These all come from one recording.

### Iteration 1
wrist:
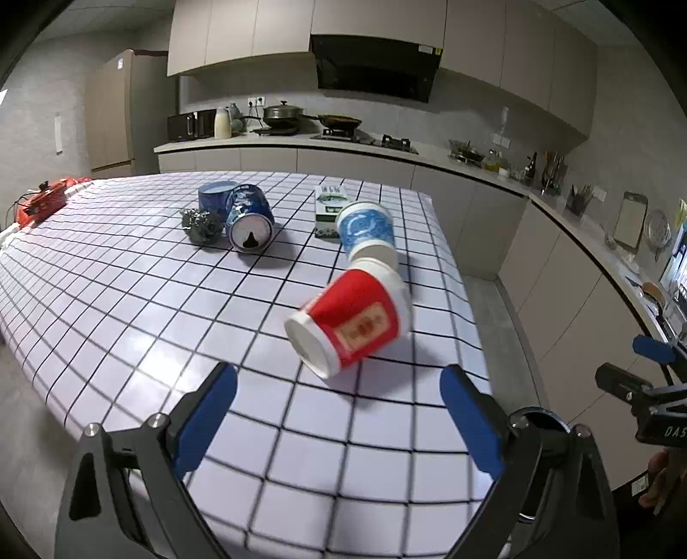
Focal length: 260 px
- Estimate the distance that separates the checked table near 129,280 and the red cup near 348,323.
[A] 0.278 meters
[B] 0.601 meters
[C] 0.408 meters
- A
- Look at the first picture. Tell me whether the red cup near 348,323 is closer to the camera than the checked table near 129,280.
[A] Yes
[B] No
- A

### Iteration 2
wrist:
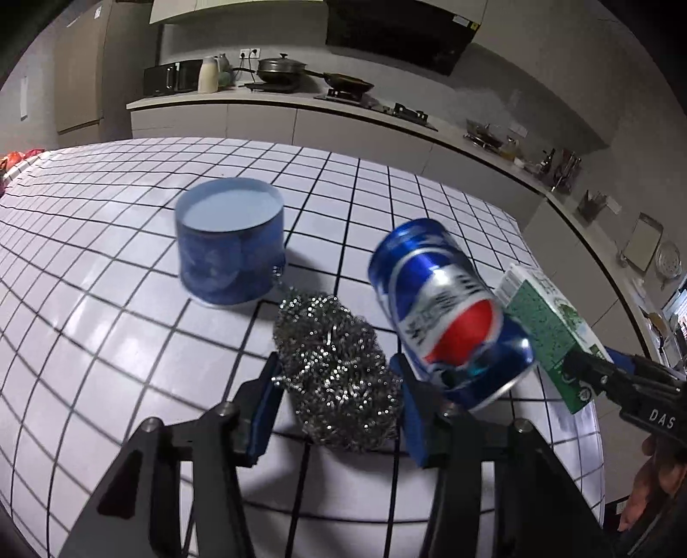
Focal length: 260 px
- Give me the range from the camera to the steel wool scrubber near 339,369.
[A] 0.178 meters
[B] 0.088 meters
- B
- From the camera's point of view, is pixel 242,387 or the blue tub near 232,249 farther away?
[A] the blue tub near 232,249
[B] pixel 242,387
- A
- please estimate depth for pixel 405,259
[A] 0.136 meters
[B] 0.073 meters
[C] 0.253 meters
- A

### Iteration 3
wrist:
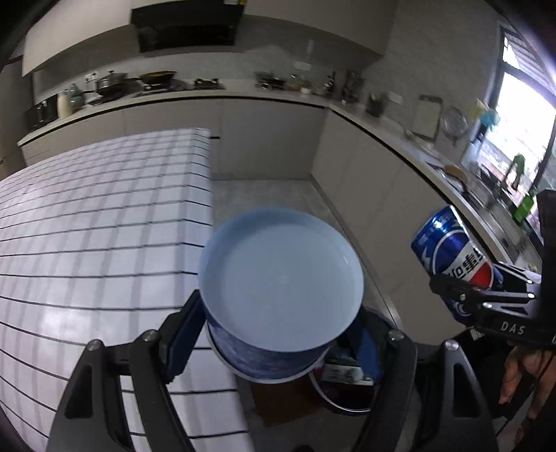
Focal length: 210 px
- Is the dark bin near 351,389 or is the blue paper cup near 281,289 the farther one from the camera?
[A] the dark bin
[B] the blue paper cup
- A
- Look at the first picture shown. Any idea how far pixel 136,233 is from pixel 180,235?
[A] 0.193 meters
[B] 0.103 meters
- B
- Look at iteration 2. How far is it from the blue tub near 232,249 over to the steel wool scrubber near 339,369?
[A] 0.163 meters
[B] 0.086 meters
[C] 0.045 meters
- B
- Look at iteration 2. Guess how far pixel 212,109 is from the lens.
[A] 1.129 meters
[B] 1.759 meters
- A
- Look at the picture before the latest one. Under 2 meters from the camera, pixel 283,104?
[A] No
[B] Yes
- B
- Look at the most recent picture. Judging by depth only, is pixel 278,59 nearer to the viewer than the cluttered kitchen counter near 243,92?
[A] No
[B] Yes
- A
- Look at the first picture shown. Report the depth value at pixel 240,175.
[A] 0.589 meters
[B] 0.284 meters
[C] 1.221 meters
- A
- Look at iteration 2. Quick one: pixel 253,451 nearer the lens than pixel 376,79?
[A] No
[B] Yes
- B
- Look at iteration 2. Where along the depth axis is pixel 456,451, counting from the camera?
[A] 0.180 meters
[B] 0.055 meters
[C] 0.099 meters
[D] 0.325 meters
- B
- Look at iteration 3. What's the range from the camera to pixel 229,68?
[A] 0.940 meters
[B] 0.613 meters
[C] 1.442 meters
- C
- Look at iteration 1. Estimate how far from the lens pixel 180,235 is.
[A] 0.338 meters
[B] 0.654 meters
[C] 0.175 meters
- A
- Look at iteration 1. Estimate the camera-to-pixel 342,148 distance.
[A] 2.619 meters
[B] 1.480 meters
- B
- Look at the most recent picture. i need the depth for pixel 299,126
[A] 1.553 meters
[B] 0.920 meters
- A
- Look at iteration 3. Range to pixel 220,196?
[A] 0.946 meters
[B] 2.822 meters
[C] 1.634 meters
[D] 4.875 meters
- C
